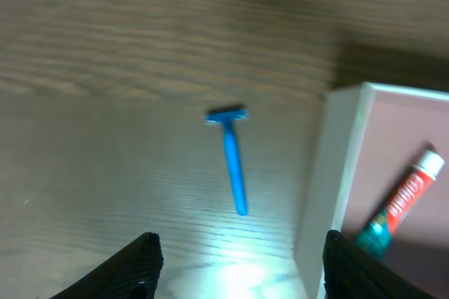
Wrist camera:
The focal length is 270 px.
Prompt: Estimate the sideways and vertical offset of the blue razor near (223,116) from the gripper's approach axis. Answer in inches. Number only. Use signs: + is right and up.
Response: -0.5, -0.8

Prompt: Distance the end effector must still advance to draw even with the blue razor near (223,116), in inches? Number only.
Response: 7.7

